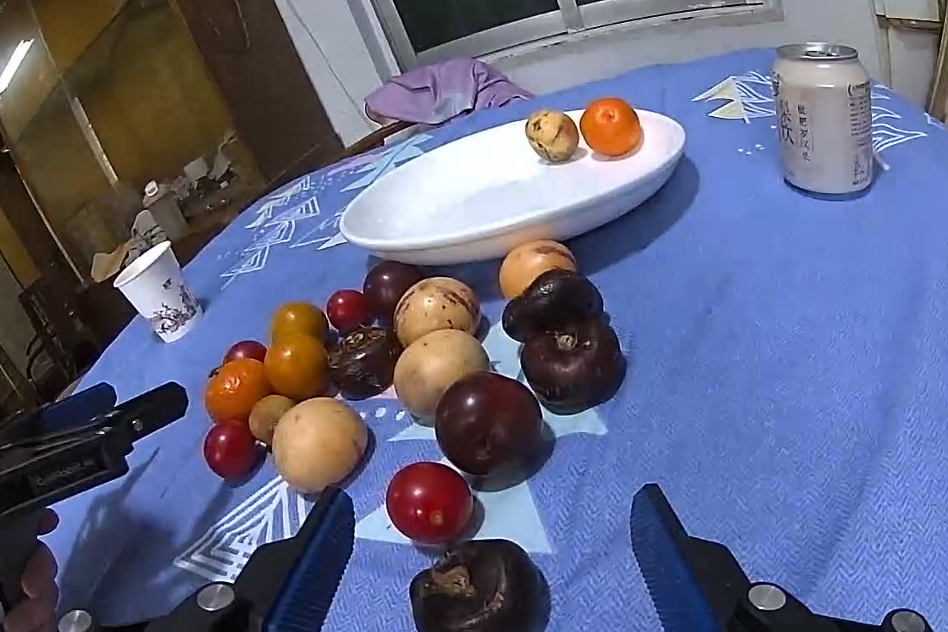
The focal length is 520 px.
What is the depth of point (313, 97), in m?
1.416
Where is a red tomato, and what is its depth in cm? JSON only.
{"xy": [427, 503], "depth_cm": 17.1}
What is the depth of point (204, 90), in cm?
105.2
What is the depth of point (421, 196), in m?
0.431
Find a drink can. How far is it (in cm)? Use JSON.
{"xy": [823, 119], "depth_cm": 23.2}
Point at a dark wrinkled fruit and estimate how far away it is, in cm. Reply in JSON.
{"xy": [479, 599], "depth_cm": 13.9}
